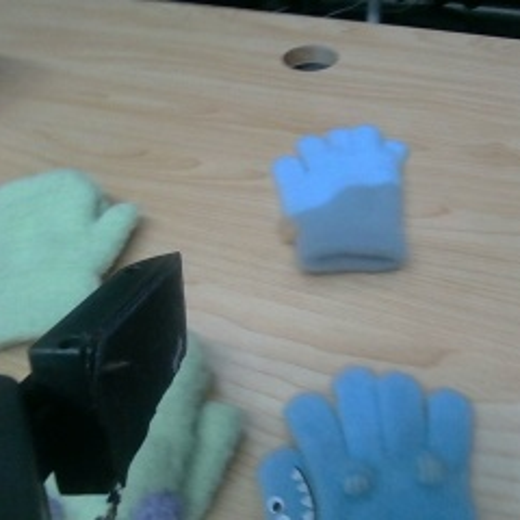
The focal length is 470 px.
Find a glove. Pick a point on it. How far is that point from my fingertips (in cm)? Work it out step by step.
Where the fingertips would meet: at (355, 287), depth: about 11.2 cm
Glove: at (378, 460), depth: about 18.0 cm
Forward = object depth - fingertip depth = 18.0 - 11.2 = 6.8 cm
Right of the fingertips: about 1.4 cm
Down from the fingertips: about 7.1 cm
Straight-line distance = sqrt(forward^2 + right^2 + down^2) = sqrt(6.8^2 + 1.4^2 + 7.1^2) = 9.9 cm
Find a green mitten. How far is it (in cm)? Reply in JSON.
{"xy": [55, 232], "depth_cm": 24.9}
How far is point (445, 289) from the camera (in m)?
0.24
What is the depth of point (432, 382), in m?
0.21
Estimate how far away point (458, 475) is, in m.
0.18
